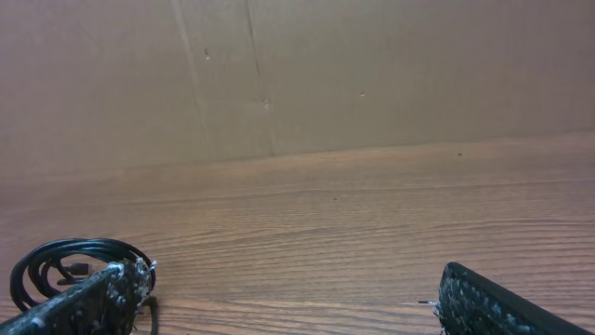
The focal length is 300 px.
<question>From the camera's viewpoint, is point (x=347, y=227) closer in than point (x=505, y=111)? Yes or no?</question>
<answer>yes</answer>
<question>From the camera's viewpoint, is point (x=435, y=241) closer in than point (x=214, y=227)? Yes or no?</question>
<answer>yes</answer>
<question>From the camera's viewpoint, is point (x=286, y=171) closer in than point (x=566, y=265)? Yes or no?</question>
<answer>no</answer>
<question>I'm wondering how far point (x=495, y=130) is from point (x=347, y=227). Report lengths in centimetres. Round it. Leave out the unit.</question>
<answer>37</answer>
<question>Compute the norm of the vector from point (x=286, y=171) to point (x=435, y=241). Report lengths in centimetres. Round it. Leave out the unit.</question>
<answer>30</answer>
